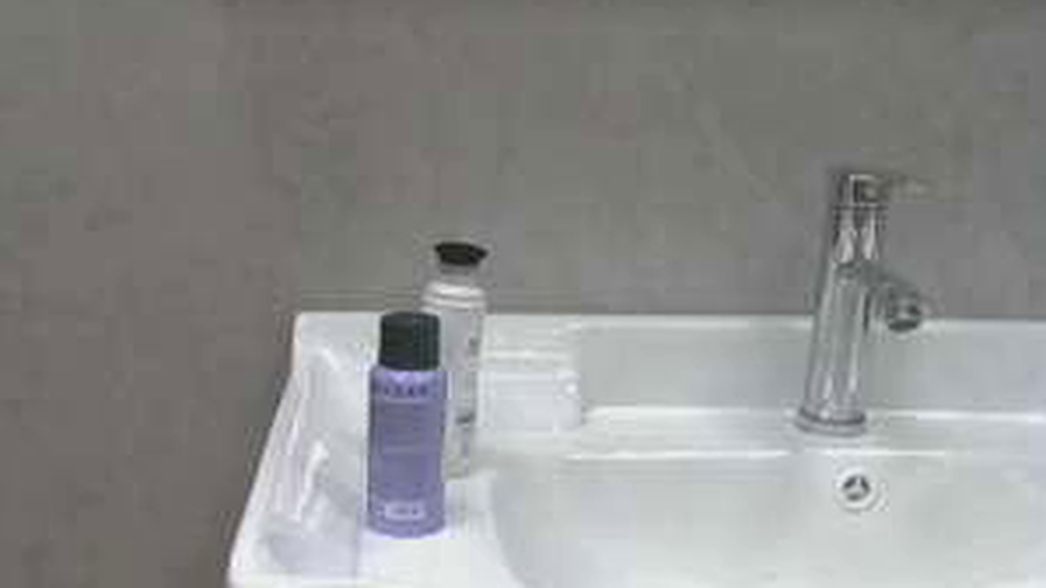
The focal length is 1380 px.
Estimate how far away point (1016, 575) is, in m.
0.949
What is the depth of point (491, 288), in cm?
104.9
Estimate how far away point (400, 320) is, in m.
0.758
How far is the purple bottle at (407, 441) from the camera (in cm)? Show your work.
Actual size ≈ 12.7 cm
Edges: (407, 313), (407, 537)
Size in the image = 537 - 313 = 224 px
Distance = focal length · actual size / size in the image = 1380 · 12.7 / 224 = 78.2 cm
